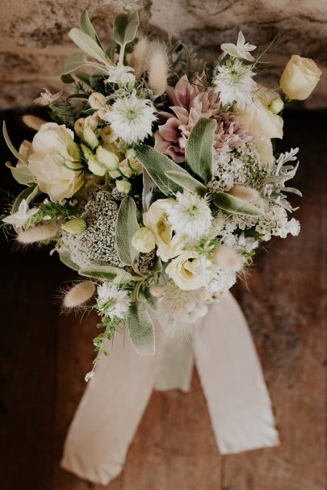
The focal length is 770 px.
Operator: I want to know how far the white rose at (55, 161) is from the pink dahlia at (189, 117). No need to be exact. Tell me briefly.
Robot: Going straight from the white rose at (55, 161) to the pink dahlia at (189, 117) covers 13 cm.
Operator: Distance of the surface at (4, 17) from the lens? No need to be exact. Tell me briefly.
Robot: In this image, the depth of the surface at (4, 17) is roughly 86 cm.
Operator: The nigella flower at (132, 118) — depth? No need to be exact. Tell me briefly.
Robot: The estimated depth of the nigella flower at (132, 118) from the camera is 67 cm.
